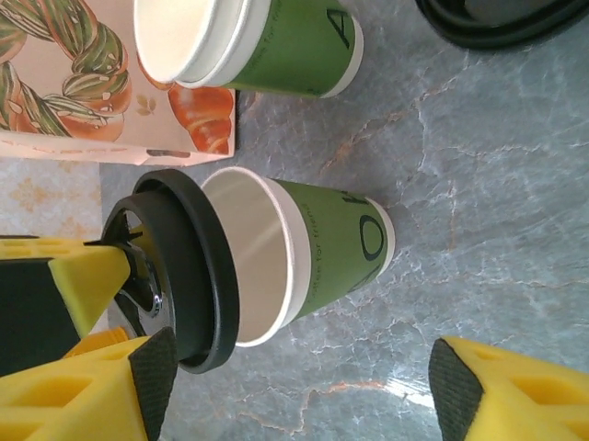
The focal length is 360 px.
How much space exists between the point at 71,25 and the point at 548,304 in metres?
0.340

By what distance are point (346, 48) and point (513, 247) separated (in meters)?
0.155

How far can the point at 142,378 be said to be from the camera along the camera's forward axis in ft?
0.255

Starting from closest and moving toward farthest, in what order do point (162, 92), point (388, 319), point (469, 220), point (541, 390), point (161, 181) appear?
point (541, 390) → point (161, 181) → point (469, 220) → point (388, 319) → point (162, 92)

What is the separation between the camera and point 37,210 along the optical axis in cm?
63.5

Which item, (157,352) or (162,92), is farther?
(162,92)

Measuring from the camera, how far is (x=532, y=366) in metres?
0.072

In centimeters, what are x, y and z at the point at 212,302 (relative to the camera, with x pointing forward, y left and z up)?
(13.1, 3.1, -3.1)

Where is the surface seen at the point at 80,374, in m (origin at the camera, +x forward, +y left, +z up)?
(0.071, 0.044, -0.032)

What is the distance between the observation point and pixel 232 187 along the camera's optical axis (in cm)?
17.9

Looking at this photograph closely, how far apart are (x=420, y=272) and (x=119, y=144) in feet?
0.780

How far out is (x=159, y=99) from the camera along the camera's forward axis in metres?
0.292

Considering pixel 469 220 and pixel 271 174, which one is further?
pixel 271 174

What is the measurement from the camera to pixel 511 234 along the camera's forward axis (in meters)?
0.188

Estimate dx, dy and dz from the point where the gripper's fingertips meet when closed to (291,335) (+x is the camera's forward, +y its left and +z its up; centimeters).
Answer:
(21.7, 0.6, -6.7)

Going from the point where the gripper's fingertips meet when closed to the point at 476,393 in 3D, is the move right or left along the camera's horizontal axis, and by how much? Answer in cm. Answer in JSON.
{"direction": "right", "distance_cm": 3.4}

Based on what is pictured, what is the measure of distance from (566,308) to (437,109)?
12.5 centimetres

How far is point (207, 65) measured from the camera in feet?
0.578

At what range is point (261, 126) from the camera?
0.324 metres

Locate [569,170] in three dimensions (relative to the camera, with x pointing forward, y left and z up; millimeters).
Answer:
(170, -129, 23)

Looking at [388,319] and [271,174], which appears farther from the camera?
[271,174]

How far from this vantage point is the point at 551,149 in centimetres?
17.4

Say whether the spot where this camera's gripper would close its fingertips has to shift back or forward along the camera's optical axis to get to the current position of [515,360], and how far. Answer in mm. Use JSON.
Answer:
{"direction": "back", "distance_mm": 19}

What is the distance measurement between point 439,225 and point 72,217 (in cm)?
68.7

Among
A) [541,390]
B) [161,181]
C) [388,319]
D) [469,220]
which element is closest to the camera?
[541,390]

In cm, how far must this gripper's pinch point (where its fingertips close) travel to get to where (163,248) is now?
6.3
